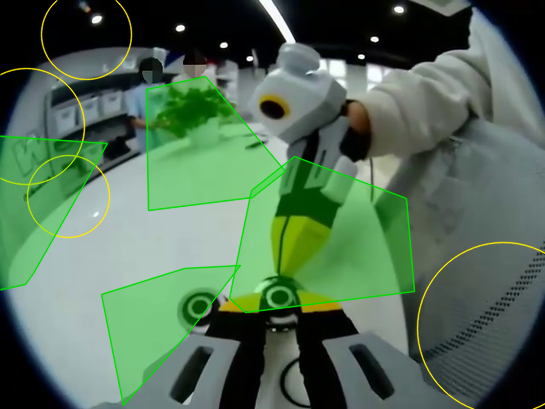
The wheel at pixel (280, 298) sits 0.12 meters from the camera.
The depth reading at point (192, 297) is 0.12 meters.
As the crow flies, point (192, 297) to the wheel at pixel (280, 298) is 0.07 meters.
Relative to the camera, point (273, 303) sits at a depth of 0.12 meters.
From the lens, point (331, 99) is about 0.12 meters away.
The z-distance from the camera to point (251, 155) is 0.54 meters.
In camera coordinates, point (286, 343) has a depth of 0.11 meters.
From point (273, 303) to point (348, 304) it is 0.06 meters.
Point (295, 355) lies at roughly 0.10 meters from the camera.
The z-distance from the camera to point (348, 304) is 0.13 meters.
